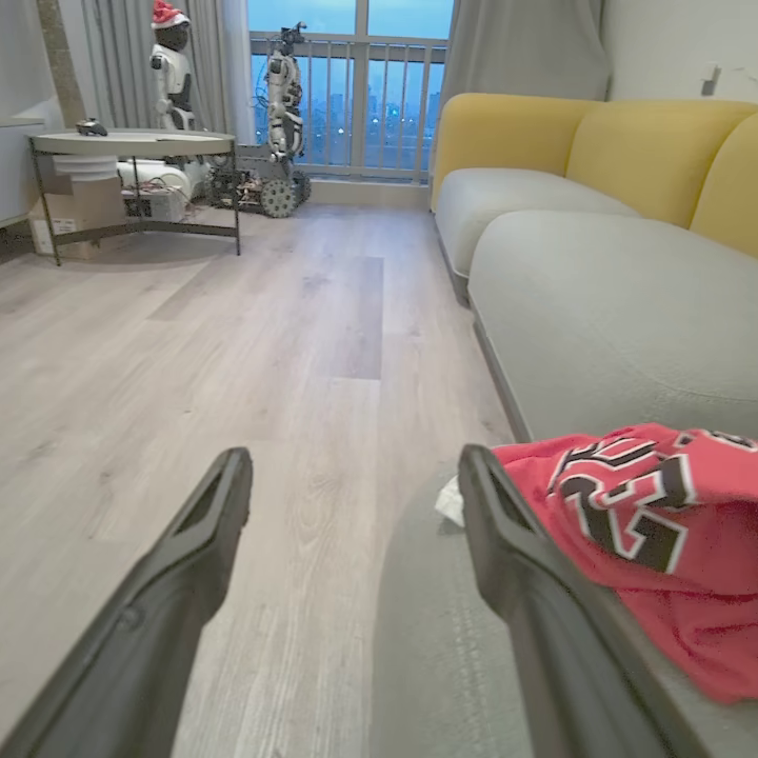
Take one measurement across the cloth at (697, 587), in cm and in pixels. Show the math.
Physical size ≈ 12.0 cm
Edge pixels: (690, 677), (711, 432)
Size in pixels = √((711 − 690)² + (677 − 432)²) = 246 px
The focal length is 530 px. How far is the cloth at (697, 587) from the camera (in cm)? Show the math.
Distance = focal length × physical size ÷ size in pixels = 530 × 12.0 ÷ 246 = 25.9 cm
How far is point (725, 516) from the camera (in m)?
0.261
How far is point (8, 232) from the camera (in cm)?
238.8
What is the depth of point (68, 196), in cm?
204.4
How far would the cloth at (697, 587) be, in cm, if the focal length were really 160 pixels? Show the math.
Distance = focal length × physical size ÷ size in pixels = 160 × 12.0 ÷ 246 = 7.8 cm
